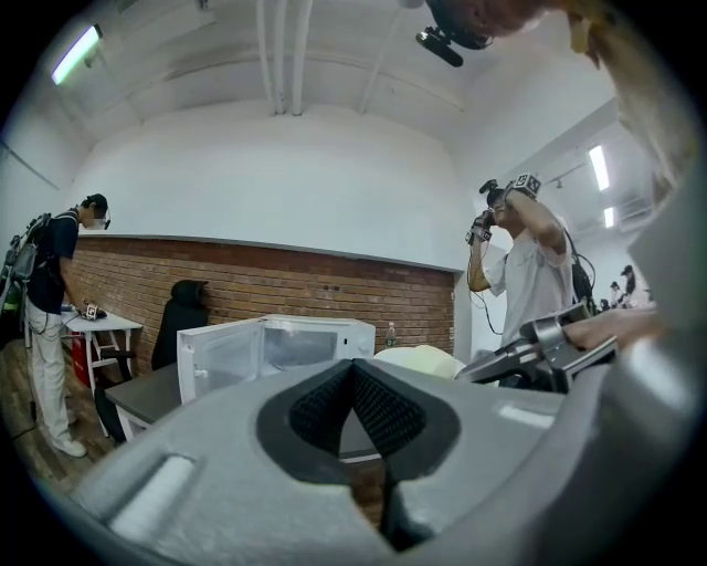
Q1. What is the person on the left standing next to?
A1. The person on the left is standing next to a small white table.

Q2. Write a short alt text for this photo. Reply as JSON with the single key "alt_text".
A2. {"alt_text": "Fisheye view past a gripper's dark jaws into a room with people wearing head-mounted gear and a white microwave with its door open"}

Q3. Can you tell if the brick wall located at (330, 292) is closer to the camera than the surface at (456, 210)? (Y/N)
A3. Y.

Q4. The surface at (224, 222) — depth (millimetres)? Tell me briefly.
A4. Somewhere near 910 mm.

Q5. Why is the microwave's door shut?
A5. It isn't shut; the door is open.

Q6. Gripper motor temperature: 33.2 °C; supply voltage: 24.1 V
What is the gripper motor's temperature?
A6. 33.2 °C

